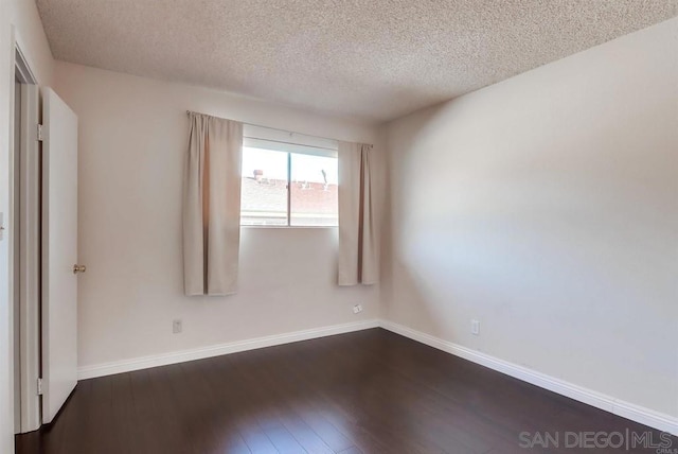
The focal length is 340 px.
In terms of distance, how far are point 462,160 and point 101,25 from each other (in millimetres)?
3041

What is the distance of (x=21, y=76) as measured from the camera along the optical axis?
6.23 ft

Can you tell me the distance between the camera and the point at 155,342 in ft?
9.84

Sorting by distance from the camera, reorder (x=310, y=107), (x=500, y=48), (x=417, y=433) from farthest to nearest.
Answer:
(x=310, y=107), (x=500, y=48), (x=417, y=433)

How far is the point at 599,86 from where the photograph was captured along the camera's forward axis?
2.41 meters

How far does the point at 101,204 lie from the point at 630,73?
398 cm

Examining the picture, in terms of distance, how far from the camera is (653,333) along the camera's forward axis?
217 centimetres

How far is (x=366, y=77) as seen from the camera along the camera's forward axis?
299 cm

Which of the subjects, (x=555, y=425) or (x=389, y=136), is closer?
(x=555, y=425)

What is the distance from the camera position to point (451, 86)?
3.16 meters

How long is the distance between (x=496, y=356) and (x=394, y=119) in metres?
2.78

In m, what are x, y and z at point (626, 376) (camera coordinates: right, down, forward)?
(1.90, 0.98, 2.28)

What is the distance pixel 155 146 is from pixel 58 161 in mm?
876

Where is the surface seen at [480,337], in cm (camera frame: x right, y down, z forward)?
(130, 102, 317)

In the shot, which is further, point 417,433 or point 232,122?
point 232,122

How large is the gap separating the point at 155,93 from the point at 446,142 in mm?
2776

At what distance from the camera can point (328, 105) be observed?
143 inches

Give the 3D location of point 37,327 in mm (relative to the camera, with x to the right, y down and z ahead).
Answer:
(-1763, 586, 2018)

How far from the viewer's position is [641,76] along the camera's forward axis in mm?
2227

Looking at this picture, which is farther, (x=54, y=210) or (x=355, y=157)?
(x=355, y=157)

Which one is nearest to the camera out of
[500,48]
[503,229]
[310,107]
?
[500,48]

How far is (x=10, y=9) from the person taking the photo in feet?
5.00

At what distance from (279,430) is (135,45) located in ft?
9.12
